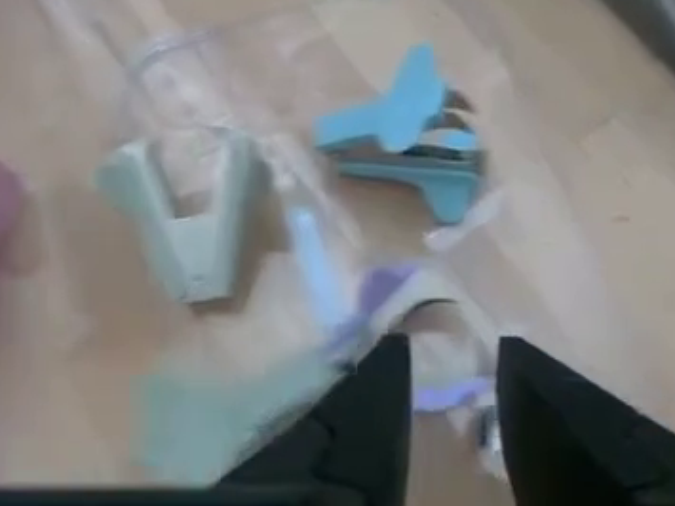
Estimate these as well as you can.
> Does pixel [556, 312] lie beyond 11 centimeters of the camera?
yes
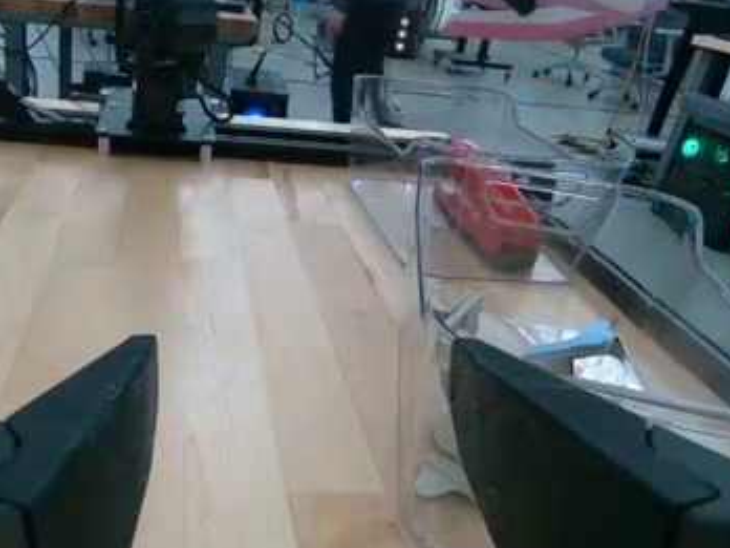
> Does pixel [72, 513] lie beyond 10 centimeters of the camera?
no
